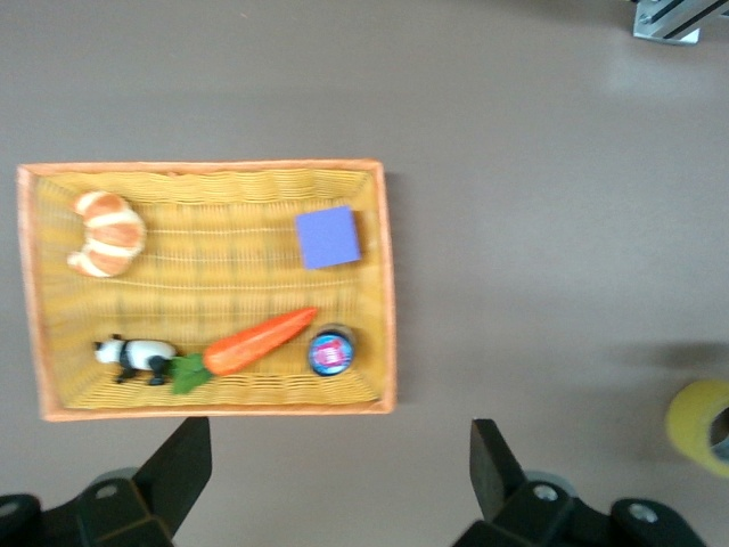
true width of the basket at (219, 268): 279 mm
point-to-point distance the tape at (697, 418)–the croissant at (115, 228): 721 mm
